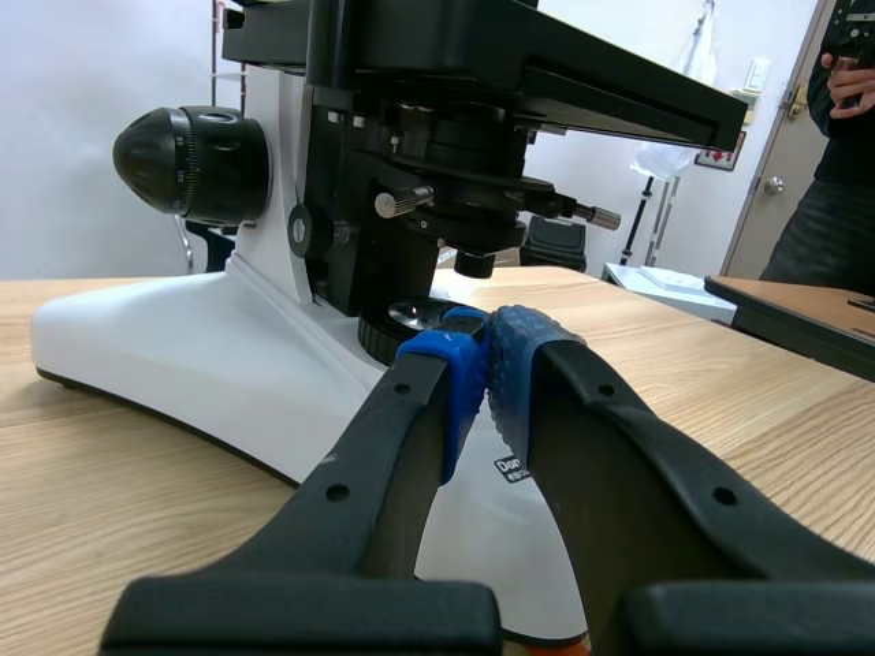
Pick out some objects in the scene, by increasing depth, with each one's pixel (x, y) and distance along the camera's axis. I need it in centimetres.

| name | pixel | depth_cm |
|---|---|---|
| black and white microscope | [375, 138] | 20.0 |
| brown wooden desk | [97, 495] | 21.6 |
| brown wooden desk | [819, 324] | 75.2 |
| black chair | [220, 246] | 122.1 |
| white light switch | [755, 82] | 262.7 |
| beige door | [786, 170] | 269.2 |

